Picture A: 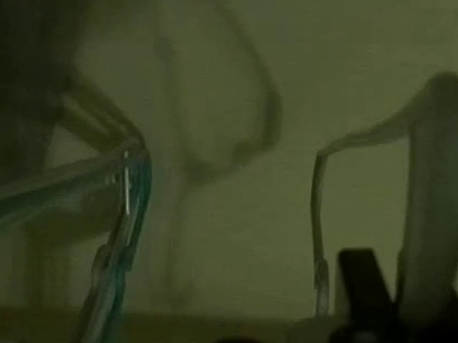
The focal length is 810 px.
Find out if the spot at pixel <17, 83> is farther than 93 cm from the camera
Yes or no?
No.
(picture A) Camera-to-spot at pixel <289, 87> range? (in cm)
Approximately 62.5 cm.
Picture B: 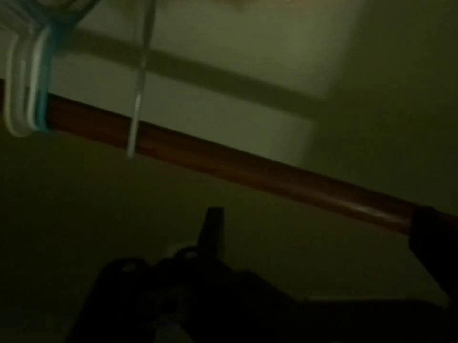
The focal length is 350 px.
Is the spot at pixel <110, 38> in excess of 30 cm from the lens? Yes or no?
Yes.
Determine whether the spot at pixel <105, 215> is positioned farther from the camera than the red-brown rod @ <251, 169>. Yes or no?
Yes.
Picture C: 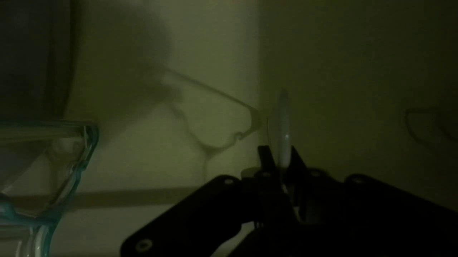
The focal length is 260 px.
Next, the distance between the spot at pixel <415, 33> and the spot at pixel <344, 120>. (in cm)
Approximately 22.7 cm.
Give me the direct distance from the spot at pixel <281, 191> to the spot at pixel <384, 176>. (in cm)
Approximately 53.0 cm.
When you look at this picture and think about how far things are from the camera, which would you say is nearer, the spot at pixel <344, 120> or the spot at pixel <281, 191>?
The spot at pixel <281, 191>.
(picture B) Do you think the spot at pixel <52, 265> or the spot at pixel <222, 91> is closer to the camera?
The spot at pixel <222, 91>.
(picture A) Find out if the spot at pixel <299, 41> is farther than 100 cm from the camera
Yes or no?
No.
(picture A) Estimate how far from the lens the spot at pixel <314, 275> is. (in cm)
Approximately 63.4 cm.
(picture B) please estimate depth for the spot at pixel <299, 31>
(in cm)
Approximately 49.7 cm.
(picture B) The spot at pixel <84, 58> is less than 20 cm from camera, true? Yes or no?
No.
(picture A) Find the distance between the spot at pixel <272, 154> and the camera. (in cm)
Approximately 63.3 cm.
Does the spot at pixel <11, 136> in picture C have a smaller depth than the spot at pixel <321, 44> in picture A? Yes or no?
Yes.
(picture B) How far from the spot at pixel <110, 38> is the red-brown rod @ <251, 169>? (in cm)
Approximately 34.9 cm.
